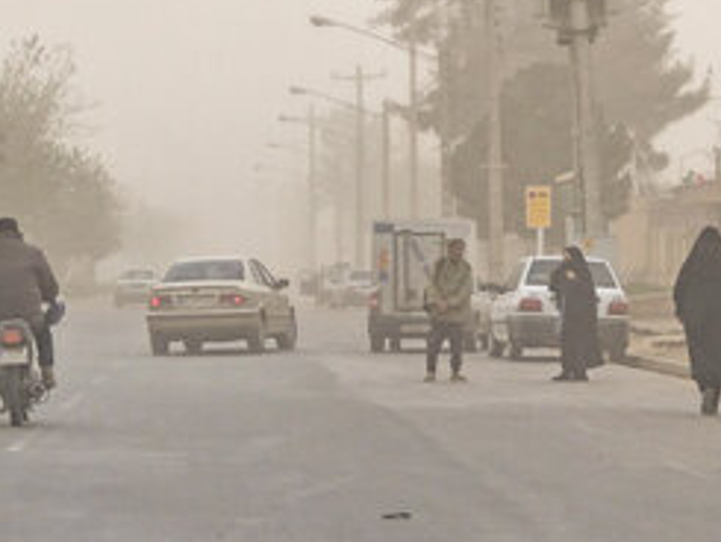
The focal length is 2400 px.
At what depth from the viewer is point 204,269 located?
131 ft

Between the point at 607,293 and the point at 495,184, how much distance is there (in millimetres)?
15819

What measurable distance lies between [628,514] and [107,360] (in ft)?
76.2

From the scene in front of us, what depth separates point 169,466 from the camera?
53.9 ft

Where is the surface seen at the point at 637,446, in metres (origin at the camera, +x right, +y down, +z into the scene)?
(2.10, 1.33, 18.17)

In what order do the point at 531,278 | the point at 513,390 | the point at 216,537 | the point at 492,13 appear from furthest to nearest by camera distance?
1. the point at 492,13
2. the point at 531,278
3. the point at 513,390
4. the point at 216,537

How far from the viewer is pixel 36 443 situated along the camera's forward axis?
18.7m

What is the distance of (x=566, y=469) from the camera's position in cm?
1604

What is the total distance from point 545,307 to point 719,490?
19.8m

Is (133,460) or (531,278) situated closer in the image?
(133,460)

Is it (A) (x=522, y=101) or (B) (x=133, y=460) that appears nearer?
(B) (x=133, y=460)

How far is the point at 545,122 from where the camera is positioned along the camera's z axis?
243 feet

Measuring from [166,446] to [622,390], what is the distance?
9461mm

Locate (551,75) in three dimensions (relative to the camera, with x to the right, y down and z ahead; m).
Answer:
(6.00, -6.14, 75.36)

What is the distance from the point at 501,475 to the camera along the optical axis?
1560 centimetres

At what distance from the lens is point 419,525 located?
1256cm

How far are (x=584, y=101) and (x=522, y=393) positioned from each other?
1323 centimetres

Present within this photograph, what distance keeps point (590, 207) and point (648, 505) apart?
24.1 meters

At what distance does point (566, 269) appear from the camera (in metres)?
28.4

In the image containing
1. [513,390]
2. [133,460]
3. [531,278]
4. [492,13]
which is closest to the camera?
[133,460]

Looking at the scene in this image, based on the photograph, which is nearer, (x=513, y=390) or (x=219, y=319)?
(x=513, y=390)

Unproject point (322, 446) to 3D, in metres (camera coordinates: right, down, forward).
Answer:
(-0.29, 1.32, 18.09)

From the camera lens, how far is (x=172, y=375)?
30.3 m
